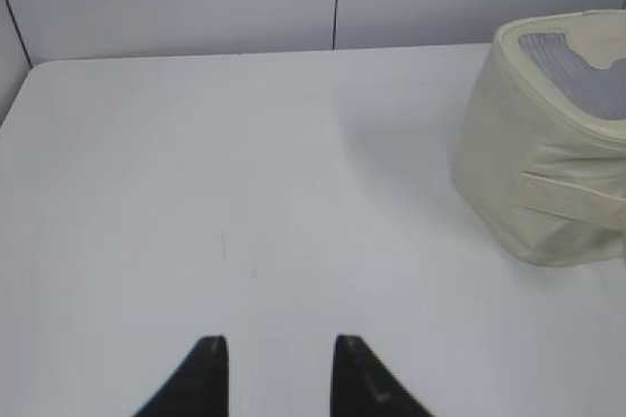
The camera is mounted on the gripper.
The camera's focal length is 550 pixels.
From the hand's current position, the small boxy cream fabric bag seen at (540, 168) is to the right.
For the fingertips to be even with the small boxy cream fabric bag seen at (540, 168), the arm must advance 27.8 centimeters.
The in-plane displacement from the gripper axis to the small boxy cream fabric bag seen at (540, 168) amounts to 18.7 centimeters right and 3.1 centimeters down.
